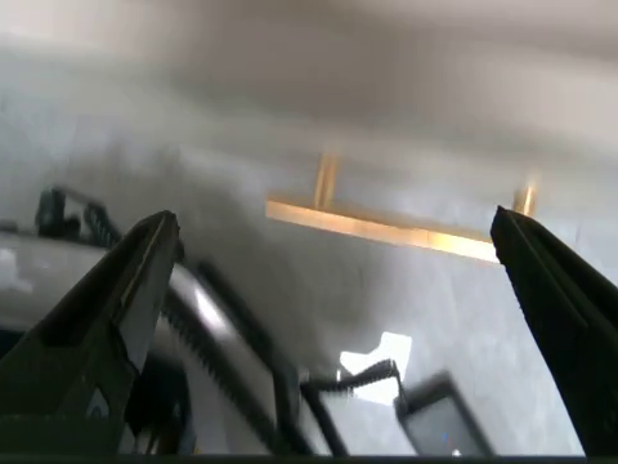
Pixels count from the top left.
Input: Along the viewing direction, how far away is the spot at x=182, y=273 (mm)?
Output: Approximately 418 mm.
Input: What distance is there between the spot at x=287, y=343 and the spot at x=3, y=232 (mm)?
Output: Approximately 407 mm.
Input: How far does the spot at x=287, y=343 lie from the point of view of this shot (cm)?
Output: Approximately 66.4 cm.
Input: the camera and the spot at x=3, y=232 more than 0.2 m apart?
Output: Yes.
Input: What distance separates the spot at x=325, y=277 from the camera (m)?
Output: Approximately 0.649 m.
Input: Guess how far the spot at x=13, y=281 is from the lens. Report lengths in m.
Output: Approximately 0.436 m.
